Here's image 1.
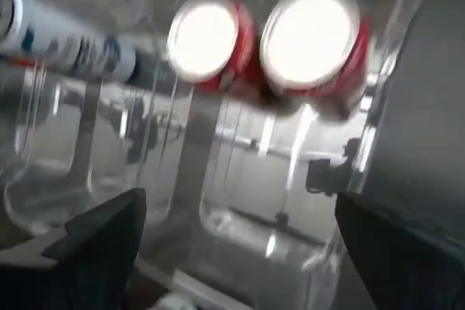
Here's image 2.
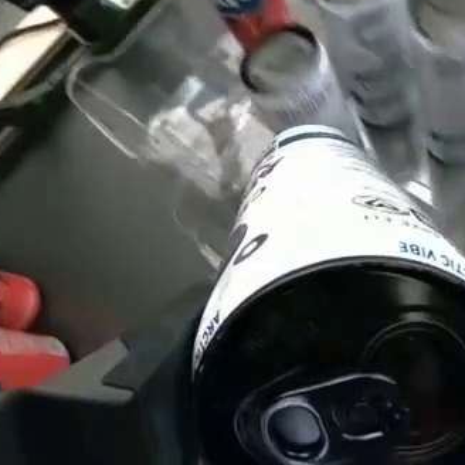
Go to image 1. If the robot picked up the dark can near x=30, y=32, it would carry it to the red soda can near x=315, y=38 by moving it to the right in the frame.
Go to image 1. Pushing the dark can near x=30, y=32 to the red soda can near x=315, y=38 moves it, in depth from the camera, closer
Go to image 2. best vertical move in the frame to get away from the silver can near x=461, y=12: down
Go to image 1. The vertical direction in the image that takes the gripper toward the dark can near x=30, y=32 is up.
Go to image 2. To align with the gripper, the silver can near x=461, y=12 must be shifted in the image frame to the left.
